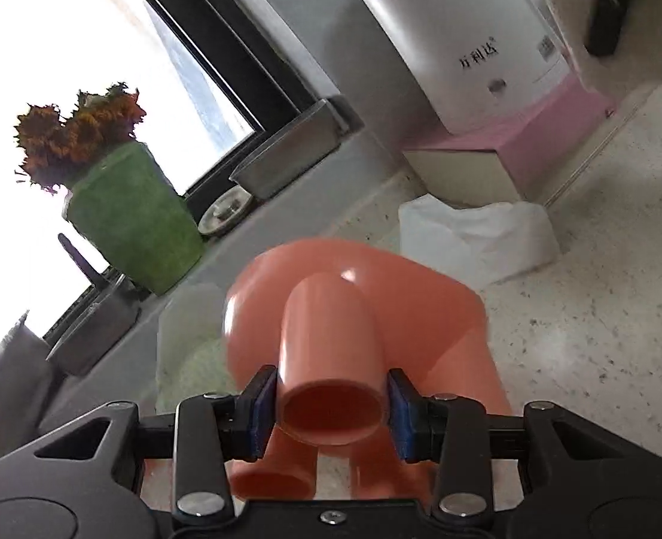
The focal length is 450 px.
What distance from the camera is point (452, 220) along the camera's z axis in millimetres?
350

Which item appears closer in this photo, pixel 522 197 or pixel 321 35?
pixel 522 197

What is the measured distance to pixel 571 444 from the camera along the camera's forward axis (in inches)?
3.12

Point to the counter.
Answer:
[651,292]

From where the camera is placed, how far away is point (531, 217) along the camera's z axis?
29.7 centimetres

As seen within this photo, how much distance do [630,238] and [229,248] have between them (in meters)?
0.376

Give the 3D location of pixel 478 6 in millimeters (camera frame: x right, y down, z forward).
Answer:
(118, -211, 300)

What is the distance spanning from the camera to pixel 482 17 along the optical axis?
0.302m

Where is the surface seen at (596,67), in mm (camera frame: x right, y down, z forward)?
(134, -102, 179)

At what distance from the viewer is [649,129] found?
30.0 centimetres

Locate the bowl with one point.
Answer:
(358, 316)

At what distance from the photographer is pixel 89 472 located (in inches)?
2.45

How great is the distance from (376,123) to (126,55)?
1.326ft

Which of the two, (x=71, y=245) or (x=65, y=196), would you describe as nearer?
(x=65, y=196)

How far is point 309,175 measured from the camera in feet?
1.534

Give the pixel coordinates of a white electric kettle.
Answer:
(448, 11)

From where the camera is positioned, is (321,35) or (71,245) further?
(71,245)

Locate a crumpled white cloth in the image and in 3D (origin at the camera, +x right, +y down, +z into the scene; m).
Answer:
(478, 238), at (0.112, -0.023, 0.326)

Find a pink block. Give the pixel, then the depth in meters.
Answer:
(519, 136), 0.303 meters

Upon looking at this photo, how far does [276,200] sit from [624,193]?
0.336m

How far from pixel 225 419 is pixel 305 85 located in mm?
504

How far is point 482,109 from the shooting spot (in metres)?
0.345
